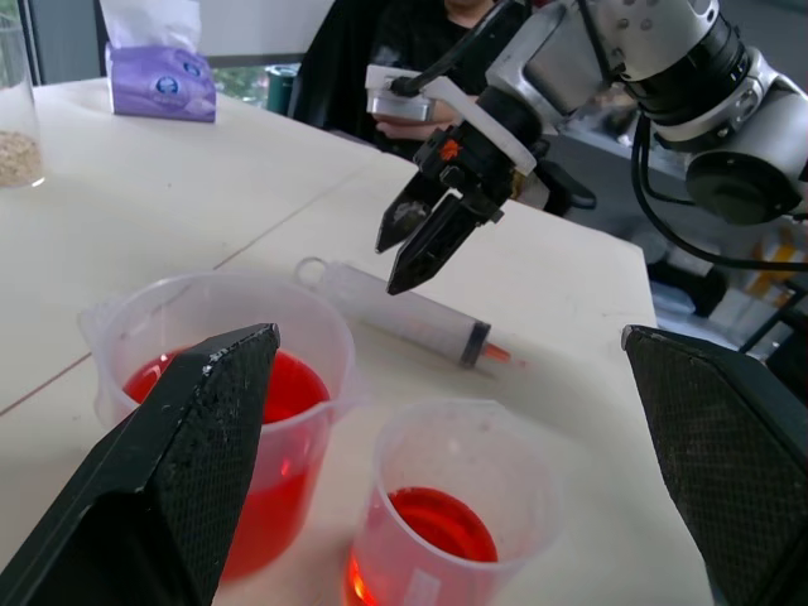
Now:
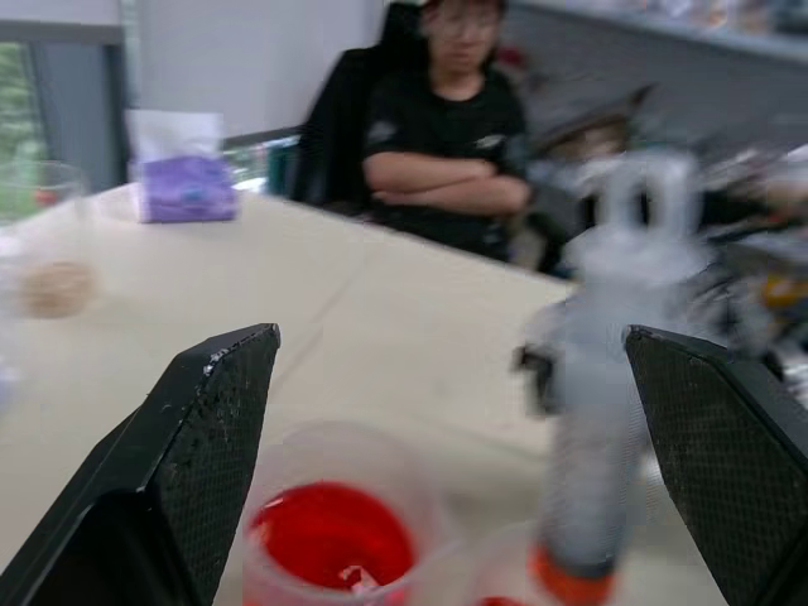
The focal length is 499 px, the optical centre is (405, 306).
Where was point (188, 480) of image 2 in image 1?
on the gripper
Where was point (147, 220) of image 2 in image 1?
[116, 111]
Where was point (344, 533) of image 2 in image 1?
hidden
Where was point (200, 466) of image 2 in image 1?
on the gripper
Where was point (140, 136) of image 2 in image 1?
[112, 17]
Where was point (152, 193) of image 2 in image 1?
[121, 81]
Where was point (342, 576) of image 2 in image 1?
hidden
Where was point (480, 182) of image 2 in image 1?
hidden
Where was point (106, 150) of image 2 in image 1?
[91, 50]
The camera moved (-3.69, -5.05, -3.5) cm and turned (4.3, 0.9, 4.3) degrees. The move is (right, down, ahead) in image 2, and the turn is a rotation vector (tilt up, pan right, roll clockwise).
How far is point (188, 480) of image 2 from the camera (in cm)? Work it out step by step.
Match in image 1: it moves with the camera, so can't triangulate
Depth by eye: about 6.3 cm
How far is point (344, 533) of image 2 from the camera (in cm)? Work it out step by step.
Match in image 1: hidden, so can't triangulate
Depth by eye: about 25.7 cm
